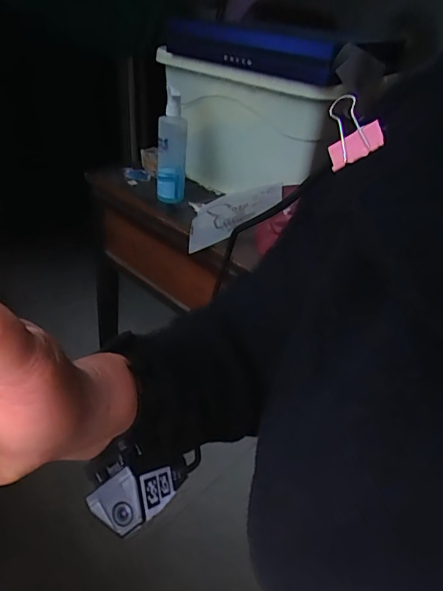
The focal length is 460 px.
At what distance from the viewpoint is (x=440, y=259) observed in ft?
1.068

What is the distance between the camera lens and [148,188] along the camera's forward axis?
1.174 metres

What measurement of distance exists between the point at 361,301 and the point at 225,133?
33.37 inches

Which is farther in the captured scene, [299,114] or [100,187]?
[100,187]

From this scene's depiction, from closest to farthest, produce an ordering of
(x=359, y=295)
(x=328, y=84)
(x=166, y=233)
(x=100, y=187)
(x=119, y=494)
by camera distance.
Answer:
1. (x=119, y=494)
2. (x=359, y=295)
3. (x=328, y=84)
4. (x=166, y=233)
5. (x=100, y=187)

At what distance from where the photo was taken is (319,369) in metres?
0.341

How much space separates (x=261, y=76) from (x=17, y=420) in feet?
2.922

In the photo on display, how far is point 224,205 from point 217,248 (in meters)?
0.118

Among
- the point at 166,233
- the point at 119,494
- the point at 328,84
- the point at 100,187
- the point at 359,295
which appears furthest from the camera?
the point at 100,187

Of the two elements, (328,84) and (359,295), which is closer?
(359,295)

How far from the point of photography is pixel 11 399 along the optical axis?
16.3 centimetres

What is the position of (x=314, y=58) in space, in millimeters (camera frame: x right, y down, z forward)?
(172, -436, 853)

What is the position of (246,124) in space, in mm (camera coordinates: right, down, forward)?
(51, -348, 943)

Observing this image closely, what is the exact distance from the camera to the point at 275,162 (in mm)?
975

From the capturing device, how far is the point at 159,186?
1.067 metres

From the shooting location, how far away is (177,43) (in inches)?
40.37

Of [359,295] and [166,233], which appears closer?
[359,295]

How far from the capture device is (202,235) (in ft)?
3.073

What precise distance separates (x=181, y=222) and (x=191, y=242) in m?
0.116

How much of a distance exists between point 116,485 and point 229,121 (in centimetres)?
96.8

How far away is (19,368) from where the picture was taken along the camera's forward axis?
0.521 feet

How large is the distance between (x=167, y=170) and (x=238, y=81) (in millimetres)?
242

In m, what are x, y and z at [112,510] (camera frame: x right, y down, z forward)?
(-0.056, 0.111, 0.239)
